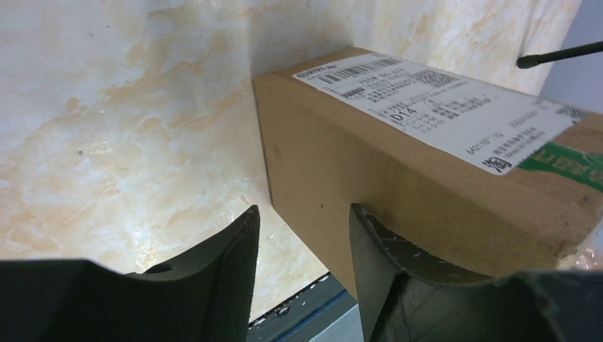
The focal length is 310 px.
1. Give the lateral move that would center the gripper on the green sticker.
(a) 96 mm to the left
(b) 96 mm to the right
(b) 96 mm to the right
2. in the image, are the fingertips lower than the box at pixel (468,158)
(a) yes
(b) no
(a) yes
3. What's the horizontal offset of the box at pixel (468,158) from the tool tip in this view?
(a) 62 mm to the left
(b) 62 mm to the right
(b) 62 mm to the right
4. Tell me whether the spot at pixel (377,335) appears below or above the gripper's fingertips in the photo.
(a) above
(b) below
(b) below
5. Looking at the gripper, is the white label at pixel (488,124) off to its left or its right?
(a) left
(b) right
(b) right
